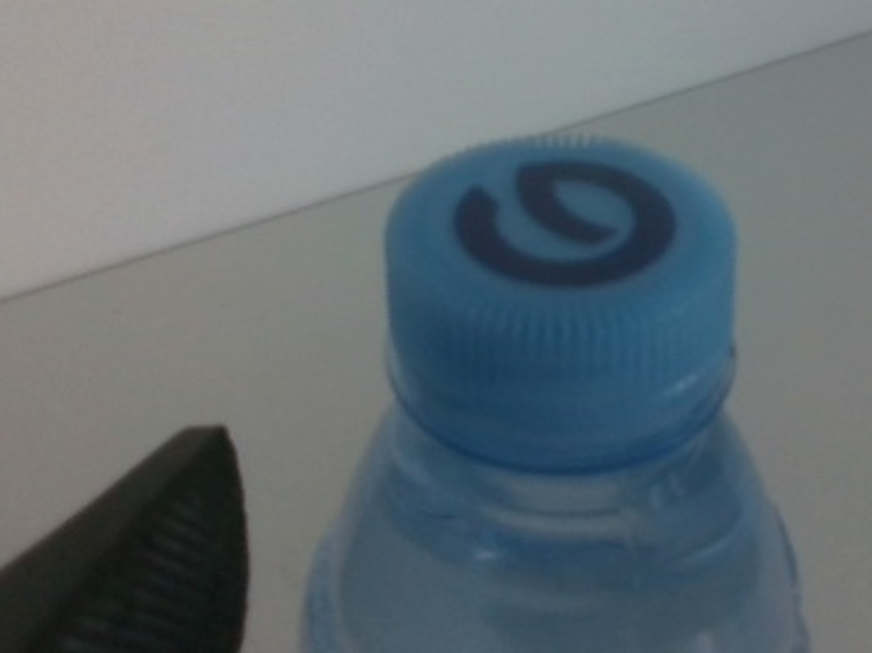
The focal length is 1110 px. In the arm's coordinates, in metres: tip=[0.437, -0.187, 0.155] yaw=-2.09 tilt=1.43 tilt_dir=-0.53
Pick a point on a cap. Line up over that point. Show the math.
Cap: pixel (556, 285)
Where the gripper would land: below the picture
Error right in the picture ≈ 0.003 m
Error up in the picture ≈ 0.199 m
Picture right, in the arm's axes = (cos(yaw), sin(yaw)) = (cos(-2.09), sin(-2.09)) = (-0.496, -0.868)
Picture up, in the arm's axes = (-sin(yaw), cos(yaw)) = (0.868, -0.496)
Move = error right × picture right + error up × picture up = 0.003 × (-0.496, -0.868) + 0.199 × (0.868, -0.496) = (0.171, -0.101) m
Target = tip + move = (0.437, -0.187) + (0.171, -0.101) = (0.608, -0.288) m
Distance to move = √(0.171² + (-0.101)²) = 0.199 m
Already lined up (within 0.02 m)? 0.199 ≥ 0.02, so no
